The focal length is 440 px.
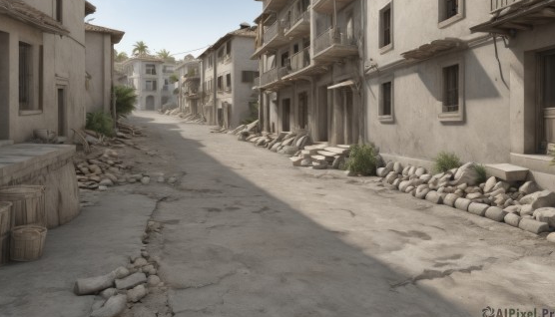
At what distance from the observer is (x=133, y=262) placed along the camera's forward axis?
5273mm

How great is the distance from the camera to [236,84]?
36373 mm

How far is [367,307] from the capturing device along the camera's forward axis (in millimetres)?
4223

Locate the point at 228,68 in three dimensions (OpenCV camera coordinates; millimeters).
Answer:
(-4234, -7741, 37669)

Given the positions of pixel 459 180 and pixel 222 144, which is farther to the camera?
pixel 222 144

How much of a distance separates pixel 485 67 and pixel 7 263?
9.80m

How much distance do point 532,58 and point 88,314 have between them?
906 centimetres

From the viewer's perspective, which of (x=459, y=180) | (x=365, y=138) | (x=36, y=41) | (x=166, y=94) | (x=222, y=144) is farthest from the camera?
(x=166, y=94)

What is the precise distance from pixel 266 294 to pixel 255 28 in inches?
1412

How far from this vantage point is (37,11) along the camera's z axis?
1127 cm

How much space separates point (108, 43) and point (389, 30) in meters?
16.5

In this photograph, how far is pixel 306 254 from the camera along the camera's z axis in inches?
232

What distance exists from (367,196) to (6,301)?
26.8 ft

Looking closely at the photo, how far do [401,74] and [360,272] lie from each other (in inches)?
389

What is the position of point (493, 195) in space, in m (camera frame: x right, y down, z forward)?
(4.27, 0.74, 8.75)

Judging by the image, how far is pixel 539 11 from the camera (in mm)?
7613

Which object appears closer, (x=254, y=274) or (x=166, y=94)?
(x=254, y=274)

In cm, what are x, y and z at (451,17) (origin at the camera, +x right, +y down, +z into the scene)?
(435, -353, 1103)

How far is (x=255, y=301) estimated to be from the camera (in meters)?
4.28

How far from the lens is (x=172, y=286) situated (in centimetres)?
465

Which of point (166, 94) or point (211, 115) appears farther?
point (166, 94)

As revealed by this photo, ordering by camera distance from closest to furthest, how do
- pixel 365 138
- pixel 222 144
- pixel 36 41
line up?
pixel 36 41 < pixel 365 138 < pixel 222 144

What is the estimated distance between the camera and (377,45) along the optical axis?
1534 cm
